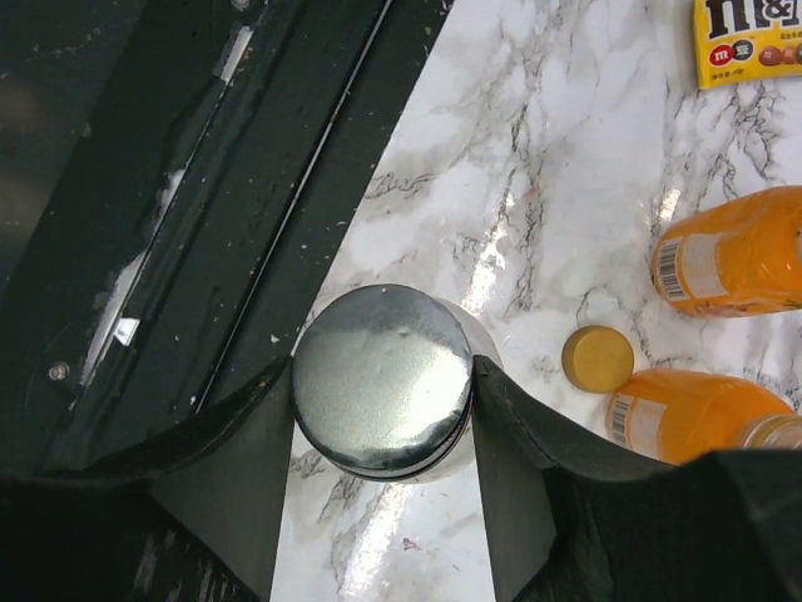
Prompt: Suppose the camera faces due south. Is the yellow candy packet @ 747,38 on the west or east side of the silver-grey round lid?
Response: west

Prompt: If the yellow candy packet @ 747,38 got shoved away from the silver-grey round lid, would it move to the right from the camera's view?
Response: yes

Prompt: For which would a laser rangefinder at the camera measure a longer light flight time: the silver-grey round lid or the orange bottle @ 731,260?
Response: the orange bottle

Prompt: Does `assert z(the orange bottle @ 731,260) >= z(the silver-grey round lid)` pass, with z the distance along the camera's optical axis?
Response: yes

